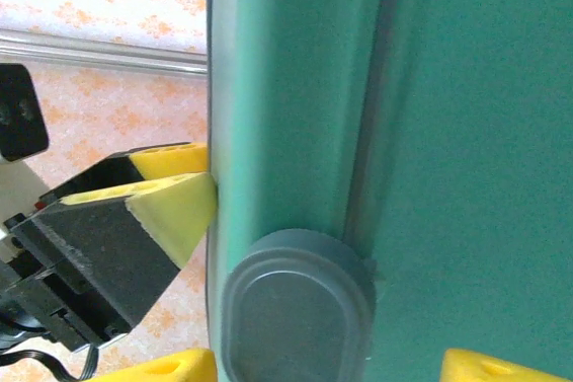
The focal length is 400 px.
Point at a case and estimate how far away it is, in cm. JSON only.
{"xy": [506, 181], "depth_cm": 11.1}
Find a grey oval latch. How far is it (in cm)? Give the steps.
Position in the image: (299, 323)
Opposite edges: (222, 316), (370, 333)
Span in the image = √((370 − 222)² + (333 − 316)²) = 149 px
Actual span ≈ 3.4 cm
Distance = focal length × actual span ÷ span in the image = 400 × 3.4 ÷ 149 = 9.1 cm
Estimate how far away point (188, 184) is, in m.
0.166
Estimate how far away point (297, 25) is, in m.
0.077
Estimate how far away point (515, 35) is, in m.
0.094
